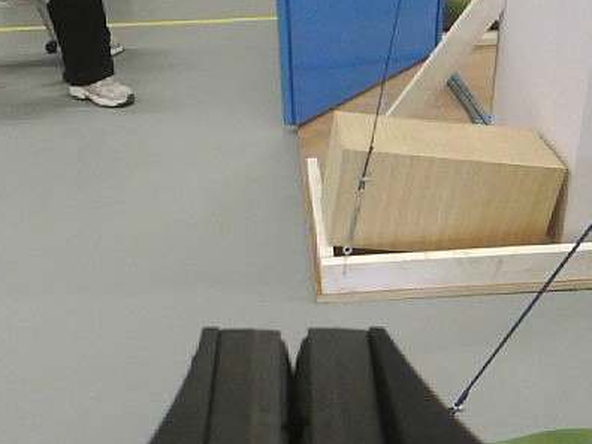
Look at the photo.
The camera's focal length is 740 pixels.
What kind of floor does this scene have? It is a plain, smooth grey floor with a yellow line across the far end.
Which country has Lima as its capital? Peru
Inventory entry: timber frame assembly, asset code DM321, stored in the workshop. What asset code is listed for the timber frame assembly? DM321
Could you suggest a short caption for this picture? Gripper facing a wooden frame indoors
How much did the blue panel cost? I can't tell that from the photo.
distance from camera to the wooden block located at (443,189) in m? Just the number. 1.58
